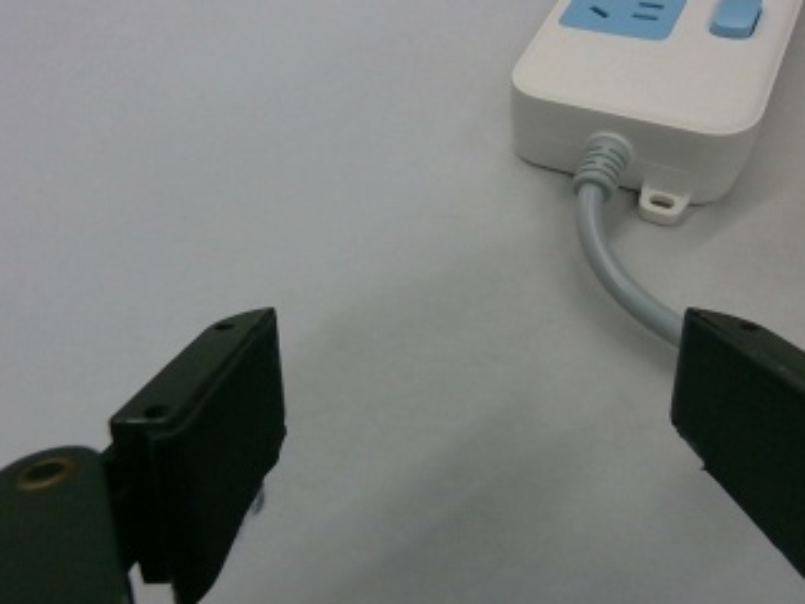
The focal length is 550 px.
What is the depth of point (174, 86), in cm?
24.3
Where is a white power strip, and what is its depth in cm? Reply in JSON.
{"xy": [640, 69], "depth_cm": 15.7}
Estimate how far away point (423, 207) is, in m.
0.18
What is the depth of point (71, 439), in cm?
15.5
